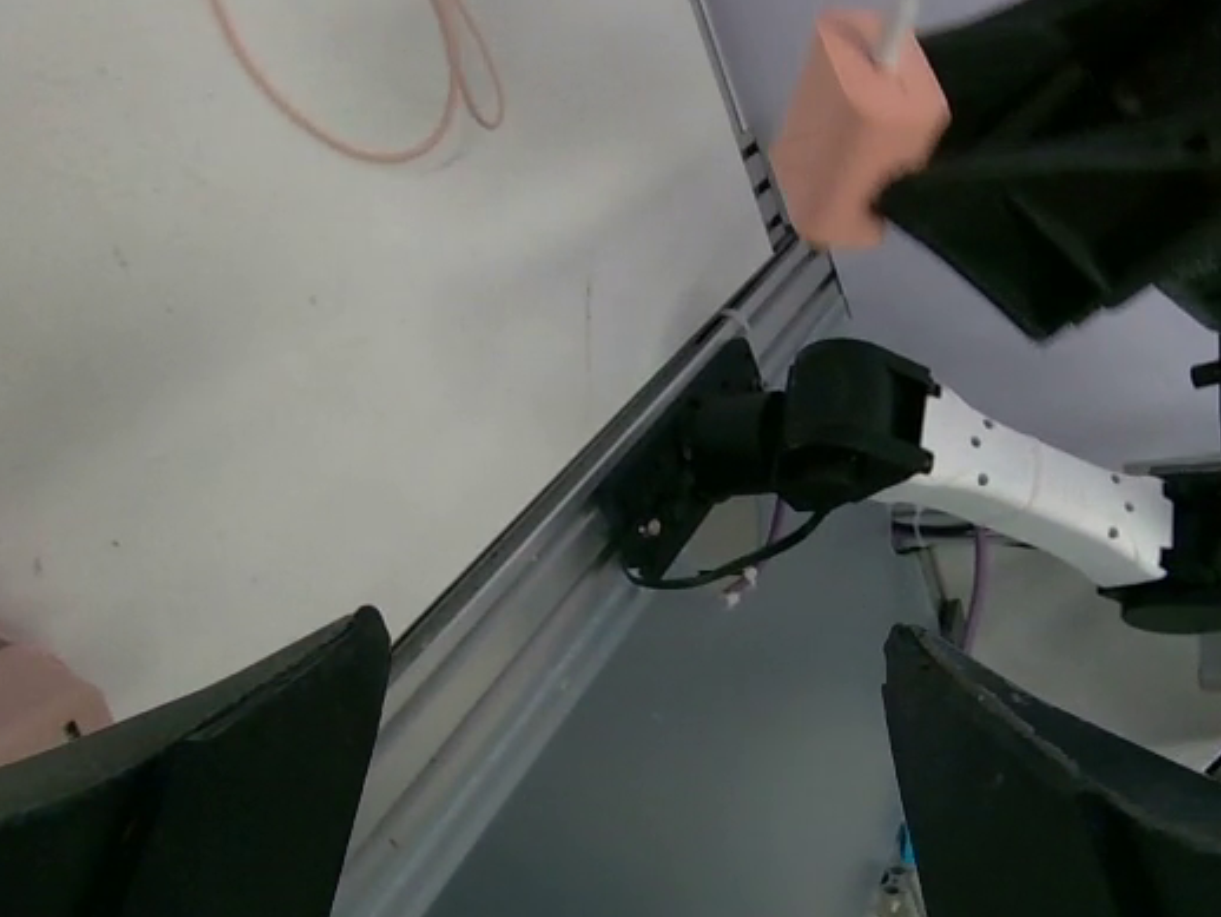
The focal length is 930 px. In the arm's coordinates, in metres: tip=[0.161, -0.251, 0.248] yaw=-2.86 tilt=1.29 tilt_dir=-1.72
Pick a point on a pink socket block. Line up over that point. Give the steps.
Pink socket block: pixel (866, 123)
Where the gripper would land: (21, 657)
Error right in the image ≈ 0.073 m
Error up in the image ≈ 0.129 m
Image right, in the arm's axes = (cos(yaw), sin(yaw)) = (cos(-2.86), sin(-2.86)) = (-0.961, -0.278)
Image up, in the arm's axes = (-sin(yaw), cos(yaw)) = (0.278, -0.961)
Move = error right · image right + error up · image up = 0.073 · (-0.961, -0.278) + 0.129 · (0.278, -0.961) = (-0.034, -0.144) m
New position = tip + move = (0.161, -0.251) + (-0.034, -0.144) = (0.127, -0.395) m
Distance to move = √((-0.034)² + (-0.144)²) = 0.148 m
Lined up already (within 0.02 m)? 0.148 ≥ 0.02, so no
